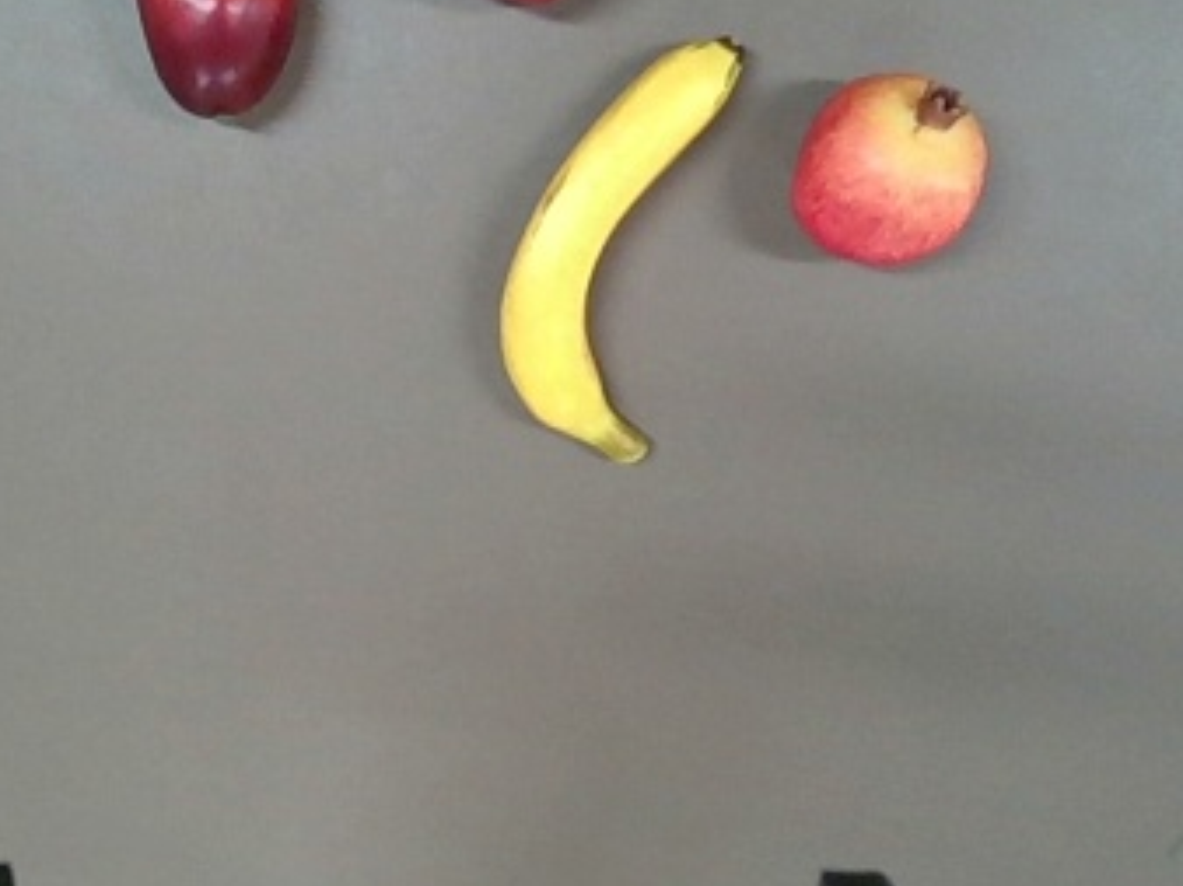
(1) Does the crowned red fruit at pixel x=894, y=169 measure under 1.6 in across?
A. Yes
B. No
Solution: B
(2) Going by the photo, to move the banana to where the crowned red fruit at pixel x=894, y=169 is, would you go right or left?
A. left
B. right
Solution: B
